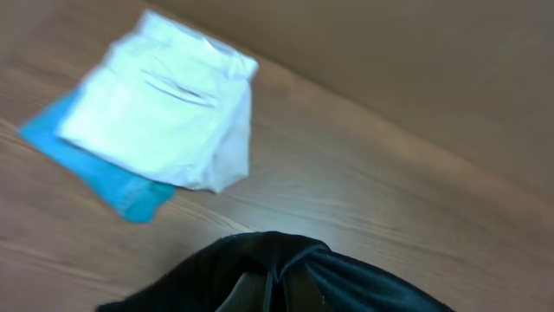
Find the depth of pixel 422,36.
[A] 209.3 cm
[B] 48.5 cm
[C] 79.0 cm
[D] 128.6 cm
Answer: [B] 48.5 cm
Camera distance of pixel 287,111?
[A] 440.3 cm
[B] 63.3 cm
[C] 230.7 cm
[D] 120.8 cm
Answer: [B] 63.3 cm
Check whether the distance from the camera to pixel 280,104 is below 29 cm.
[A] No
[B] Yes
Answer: [A] No
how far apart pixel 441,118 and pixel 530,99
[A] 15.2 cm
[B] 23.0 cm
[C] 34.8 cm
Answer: [A] 15.2 cm
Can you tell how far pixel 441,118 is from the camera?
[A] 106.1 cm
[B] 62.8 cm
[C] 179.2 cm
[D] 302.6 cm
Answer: [B] 62.8 cm
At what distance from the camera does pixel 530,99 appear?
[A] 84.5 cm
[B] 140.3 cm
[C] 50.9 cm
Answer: [C] 50.9 cm
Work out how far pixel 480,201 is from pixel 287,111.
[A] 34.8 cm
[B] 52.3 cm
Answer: [B] 52.3 cm
